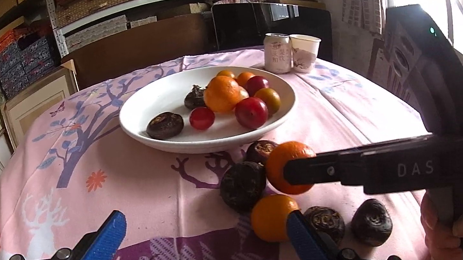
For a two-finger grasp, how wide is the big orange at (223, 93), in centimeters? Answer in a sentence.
The big orange at (223, 93) is roughly 4.4 cm across.
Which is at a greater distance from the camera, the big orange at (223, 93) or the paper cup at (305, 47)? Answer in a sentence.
Out of the big orange at (223, 93) and the paper cup at (305, 47), the one further from the camera is the paper cup.
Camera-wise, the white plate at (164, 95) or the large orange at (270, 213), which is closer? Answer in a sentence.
Measured from the camera, the closer of the white plate at (164, 95) and the large orange at (270, 213) is the large orange.
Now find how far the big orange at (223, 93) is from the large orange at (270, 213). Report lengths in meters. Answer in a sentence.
The real-world distance between the large orange at (270, 213) and the big orange at (223, 93) is approximately 0.142 m.
